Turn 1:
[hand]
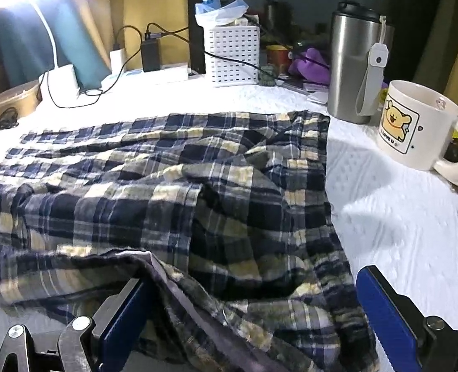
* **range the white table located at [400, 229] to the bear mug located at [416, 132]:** 11.9 cm
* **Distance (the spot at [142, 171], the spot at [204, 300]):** 14.2 cm
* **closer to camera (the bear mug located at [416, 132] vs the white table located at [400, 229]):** the white table
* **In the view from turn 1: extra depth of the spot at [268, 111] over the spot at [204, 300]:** 25.3 cm
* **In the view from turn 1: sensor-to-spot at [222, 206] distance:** 15.8 cm
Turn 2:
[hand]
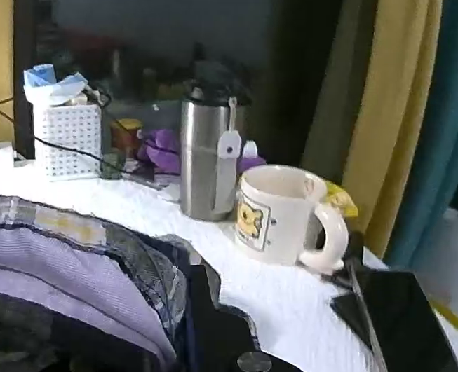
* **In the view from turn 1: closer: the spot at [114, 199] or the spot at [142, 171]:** the spot at [114, 199]
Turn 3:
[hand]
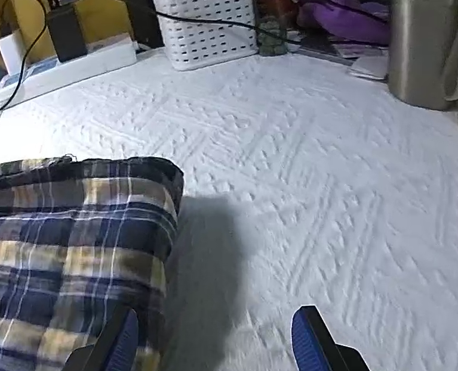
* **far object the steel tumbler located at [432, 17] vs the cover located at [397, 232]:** the steel tumbler
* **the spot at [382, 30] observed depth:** 33.6 cm
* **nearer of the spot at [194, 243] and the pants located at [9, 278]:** the pants located at [9, 278]
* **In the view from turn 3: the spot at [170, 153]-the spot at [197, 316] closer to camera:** the spot at [197, 316]
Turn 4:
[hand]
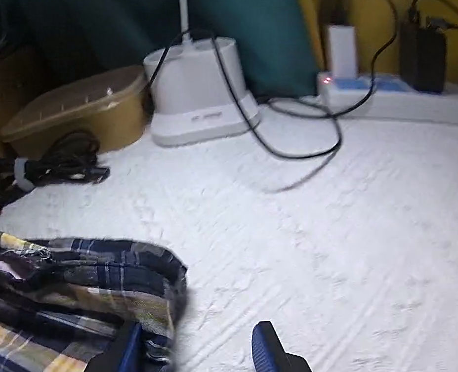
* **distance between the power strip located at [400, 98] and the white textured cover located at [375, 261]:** 18.6 cm
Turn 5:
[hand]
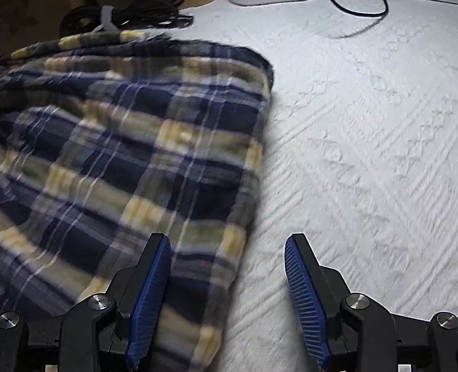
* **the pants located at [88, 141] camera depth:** 15.0 cm
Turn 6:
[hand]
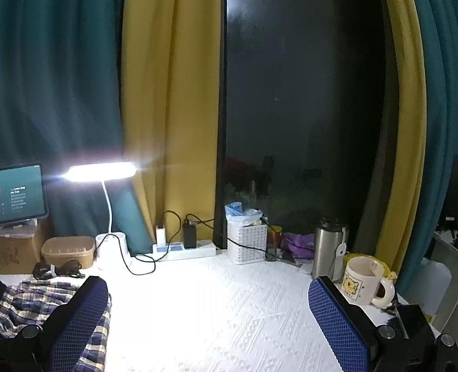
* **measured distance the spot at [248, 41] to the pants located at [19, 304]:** 90.7 cm
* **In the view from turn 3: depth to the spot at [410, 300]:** 16.1 cm
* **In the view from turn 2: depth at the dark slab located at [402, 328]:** 35.1 cm
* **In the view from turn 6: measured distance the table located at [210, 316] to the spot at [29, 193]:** 60.4 cm
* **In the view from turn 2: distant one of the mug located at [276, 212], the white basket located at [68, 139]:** the white basket
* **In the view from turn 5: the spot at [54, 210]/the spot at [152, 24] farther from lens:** the spot at [152, 24]
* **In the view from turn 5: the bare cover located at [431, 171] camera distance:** 14.3 cm
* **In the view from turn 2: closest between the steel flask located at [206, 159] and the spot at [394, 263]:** the steel flask located at [206, 159]
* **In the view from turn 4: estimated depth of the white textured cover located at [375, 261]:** 14.6 cm
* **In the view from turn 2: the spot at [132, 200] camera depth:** 57.2 cm
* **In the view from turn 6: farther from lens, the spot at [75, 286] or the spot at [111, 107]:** the spot at [111, 107]
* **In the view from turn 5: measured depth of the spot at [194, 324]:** 11.2 cm
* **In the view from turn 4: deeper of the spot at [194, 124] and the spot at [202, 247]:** the spot at [194, 124]
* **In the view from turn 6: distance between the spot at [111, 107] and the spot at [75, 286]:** 42.4 cm
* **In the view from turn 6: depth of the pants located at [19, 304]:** 33.0 cm
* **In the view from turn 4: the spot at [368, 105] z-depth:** 26.2 cm
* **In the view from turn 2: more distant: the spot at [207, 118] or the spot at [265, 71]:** the spot at [265, 71]
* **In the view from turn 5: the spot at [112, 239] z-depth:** 12.6 cm
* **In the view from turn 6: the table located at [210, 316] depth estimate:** 47.5 cm
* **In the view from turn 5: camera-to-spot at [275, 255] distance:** 13.8 cm
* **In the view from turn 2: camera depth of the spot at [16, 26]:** 56.9 cm
